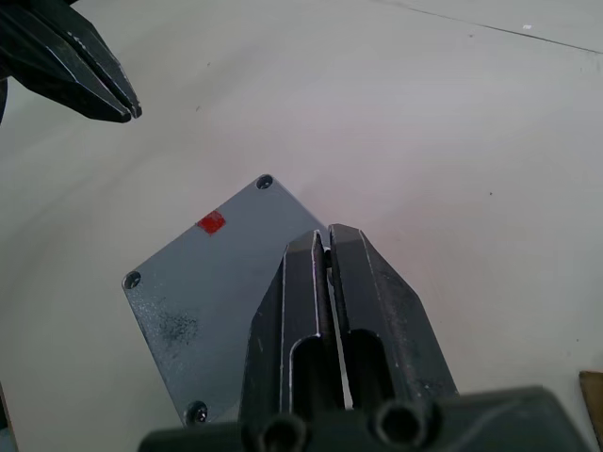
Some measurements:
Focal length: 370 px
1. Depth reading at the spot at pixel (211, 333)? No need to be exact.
Approx. 11 centimetres.
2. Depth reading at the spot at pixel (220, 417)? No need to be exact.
Approx. 10 centimetres.
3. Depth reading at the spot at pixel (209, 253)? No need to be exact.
Approx. 13 centimetres.
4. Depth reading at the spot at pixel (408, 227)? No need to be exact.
Approx. 19 centimetres.
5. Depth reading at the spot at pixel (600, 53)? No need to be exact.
Approx. 24 centimetres.
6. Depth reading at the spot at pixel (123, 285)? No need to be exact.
Approx. 13 centimetres.
